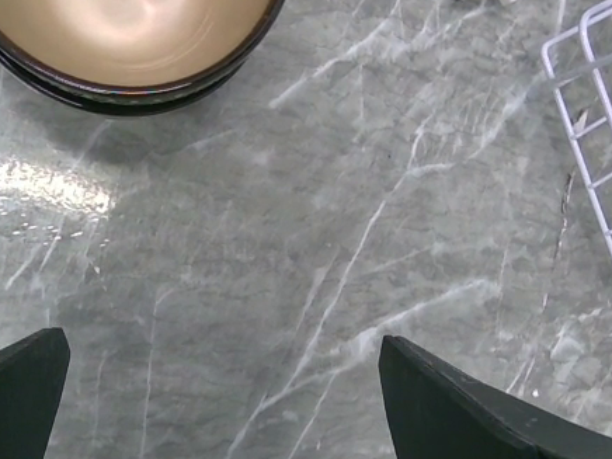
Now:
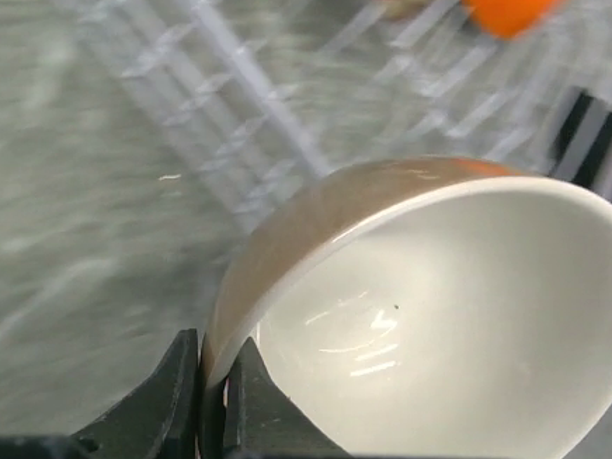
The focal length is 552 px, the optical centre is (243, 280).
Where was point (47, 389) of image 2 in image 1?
hidden
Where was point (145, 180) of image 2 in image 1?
[543, 226]
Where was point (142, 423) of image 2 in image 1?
on the gripper
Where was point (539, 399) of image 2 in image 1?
out of view
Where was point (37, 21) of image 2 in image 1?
[506, 76]
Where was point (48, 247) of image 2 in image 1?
[459, 258]
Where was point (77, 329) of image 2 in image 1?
[457, 333]
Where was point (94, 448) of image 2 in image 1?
on the gripper
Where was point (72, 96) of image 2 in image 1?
[512, 141]
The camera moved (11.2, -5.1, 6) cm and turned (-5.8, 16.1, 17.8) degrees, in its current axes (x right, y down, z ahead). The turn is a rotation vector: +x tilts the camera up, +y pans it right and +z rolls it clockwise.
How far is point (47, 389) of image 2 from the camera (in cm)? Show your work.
In image 1: hidden, so can't triangulate
Estimated depth ≈ 26.4 cm
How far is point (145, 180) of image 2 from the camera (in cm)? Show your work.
In image 1: (543, 226)
Lens distortion: small
With the camera's turn undone = (543, 226) rotated by (5.8, -16.1, -17.8) degrees = (335, 117)
Shift in x = 335 − 145 = 190 px
Pixels from centre = 335 − 243 = 92 px
Depth = (focal length × move right − pixels from centre × move ahead) / shift = (552 × 11.2 − 92 × 6) / 190 = (6182.4 − 552) / 190 = 5630.4 / 190 = 29.6 cm
